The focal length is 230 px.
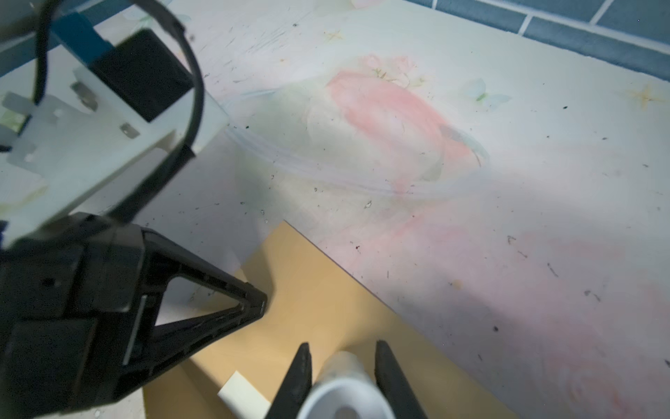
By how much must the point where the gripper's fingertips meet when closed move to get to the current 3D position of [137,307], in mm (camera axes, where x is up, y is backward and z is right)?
(16, -4, -84)

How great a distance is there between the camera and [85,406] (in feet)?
0.290

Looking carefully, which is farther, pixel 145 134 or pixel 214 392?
pixel 214 392

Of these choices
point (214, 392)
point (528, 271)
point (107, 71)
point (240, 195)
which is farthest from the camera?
point (240, 195)

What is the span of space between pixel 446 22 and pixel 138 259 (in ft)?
1.286

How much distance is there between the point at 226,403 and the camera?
14.3cm

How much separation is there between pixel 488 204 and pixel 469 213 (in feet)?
0.061

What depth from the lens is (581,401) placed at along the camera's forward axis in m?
0.134

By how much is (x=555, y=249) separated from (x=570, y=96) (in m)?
0.166

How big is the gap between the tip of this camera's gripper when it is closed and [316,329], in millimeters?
67

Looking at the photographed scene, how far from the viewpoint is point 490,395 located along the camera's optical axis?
13.8cm

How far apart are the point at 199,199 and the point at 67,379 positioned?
154mm

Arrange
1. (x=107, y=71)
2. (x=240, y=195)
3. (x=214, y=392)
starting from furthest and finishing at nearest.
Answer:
(x=240, y=195), (x=214, y=392), (x=107, y=71)

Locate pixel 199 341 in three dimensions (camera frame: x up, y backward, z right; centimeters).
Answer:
(-6.2, -12.8, -7.7)

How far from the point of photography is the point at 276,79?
27.4cm

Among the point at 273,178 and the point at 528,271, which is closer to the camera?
the point at 528,271

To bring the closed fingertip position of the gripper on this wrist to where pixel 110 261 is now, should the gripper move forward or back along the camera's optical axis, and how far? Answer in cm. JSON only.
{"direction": "back", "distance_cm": 1.8}

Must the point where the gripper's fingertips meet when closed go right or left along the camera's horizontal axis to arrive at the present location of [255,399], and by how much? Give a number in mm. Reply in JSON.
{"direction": "left", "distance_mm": 51}

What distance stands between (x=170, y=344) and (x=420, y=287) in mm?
150

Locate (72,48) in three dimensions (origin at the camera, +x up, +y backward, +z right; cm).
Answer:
(6.3, -9.3, -10.5)

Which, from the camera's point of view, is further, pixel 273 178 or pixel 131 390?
pixel 273 178

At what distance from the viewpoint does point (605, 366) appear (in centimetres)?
14.1

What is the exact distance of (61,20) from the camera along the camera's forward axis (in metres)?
0.089

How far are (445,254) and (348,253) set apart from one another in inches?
2.84

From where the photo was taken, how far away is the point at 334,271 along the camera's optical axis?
0.569 feet

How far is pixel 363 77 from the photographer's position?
0.874 ft

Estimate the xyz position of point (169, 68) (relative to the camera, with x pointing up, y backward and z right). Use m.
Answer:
(0.064, -0.108, -0.078)
